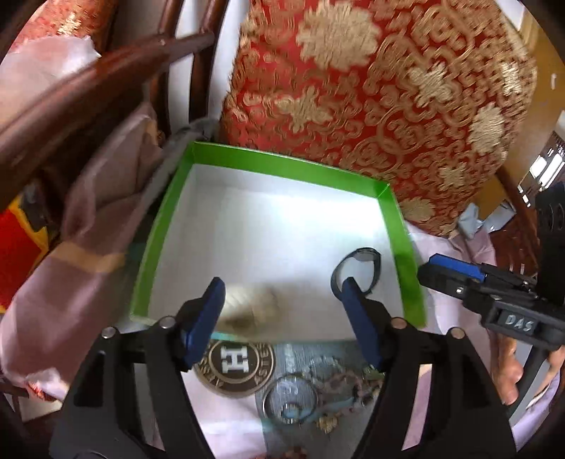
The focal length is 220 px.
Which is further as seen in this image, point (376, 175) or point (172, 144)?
point (376, 175)

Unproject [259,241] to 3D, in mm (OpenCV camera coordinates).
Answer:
(-28, 21, 262)

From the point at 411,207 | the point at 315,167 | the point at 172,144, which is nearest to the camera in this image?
the point at 172,144

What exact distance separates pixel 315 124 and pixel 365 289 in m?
0.209

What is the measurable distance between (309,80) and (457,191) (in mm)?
266

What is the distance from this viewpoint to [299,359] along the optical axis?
194 mm

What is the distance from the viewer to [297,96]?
0.641 feet

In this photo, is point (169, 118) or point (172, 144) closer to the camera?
point (172, 144)

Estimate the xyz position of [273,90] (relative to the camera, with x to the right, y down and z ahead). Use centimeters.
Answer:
(-1.0, -14.1, 19.8)

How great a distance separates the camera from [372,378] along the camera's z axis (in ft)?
0.622

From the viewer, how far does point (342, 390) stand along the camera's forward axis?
7.03 inches

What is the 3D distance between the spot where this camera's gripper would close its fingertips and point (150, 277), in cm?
11.6

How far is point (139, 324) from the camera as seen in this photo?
0.481 feet

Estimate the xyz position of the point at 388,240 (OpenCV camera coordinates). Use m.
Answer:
(0.145, 0.022, 0.269)

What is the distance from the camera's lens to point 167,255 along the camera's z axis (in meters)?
0.196

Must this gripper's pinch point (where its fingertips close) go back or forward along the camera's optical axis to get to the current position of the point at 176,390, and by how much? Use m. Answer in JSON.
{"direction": "back", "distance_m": 0.088}

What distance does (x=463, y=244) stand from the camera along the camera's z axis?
1.153 feet

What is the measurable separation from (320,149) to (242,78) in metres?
0.126

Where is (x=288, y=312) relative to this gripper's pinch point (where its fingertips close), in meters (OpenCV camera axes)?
(0.007, 0.061, 0.090)

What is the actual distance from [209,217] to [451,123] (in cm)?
32.1

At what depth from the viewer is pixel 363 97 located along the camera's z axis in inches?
7.13

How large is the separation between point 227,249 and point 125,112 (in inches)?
7.26

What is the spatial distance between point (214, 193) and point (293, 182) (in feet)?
0.356

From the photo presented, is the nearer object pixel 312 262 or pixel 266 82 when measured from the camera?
pixel 266 82

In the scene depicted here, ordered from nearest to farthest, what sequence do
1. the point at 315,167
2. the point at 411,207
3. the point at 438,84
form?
the point at 438,84
the point at 315,167
the point at 411,207

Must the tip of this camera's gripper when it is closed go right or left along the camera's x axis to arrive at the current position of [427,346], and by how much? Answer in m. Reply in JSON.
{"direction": "right", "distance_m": 0.058}

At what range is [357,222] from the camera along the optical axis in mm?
311
